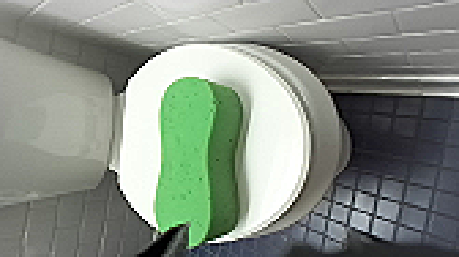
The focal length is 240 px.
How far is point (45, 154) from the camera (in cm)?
55.0
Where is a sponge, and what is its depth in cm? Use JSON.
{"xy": [198, 200], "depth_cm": 30.8}
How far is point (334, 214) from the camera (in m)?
0.669
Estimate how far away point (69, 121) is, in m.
0.581
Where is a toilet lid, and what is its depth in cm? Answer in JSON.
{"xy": [274, 157], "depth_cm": 31.2}
